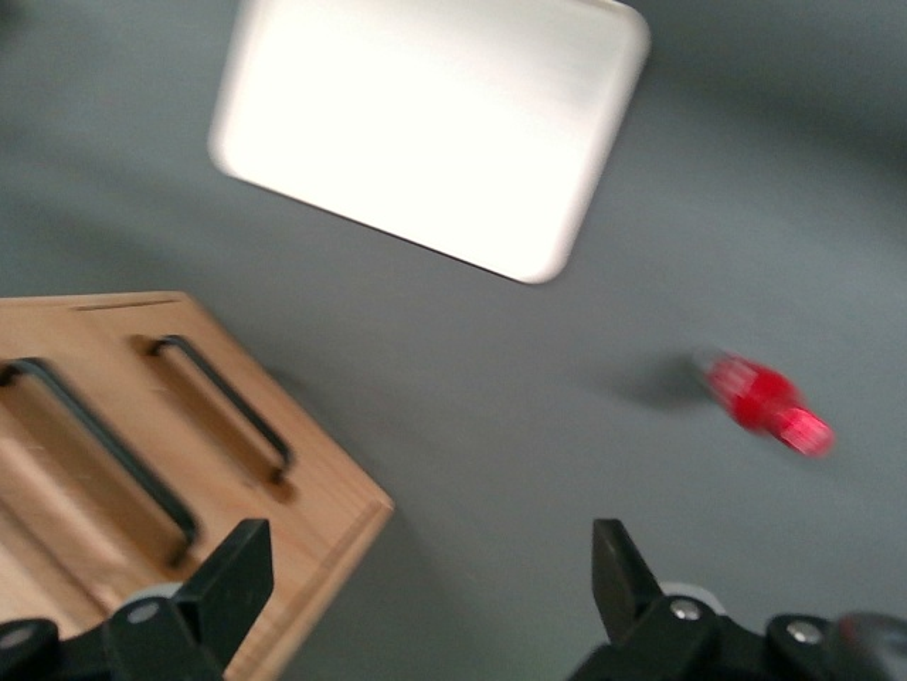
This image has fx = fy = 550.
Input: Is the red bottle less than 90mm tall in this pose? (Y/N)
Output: N
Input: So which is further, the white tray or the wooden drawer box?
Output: white tray
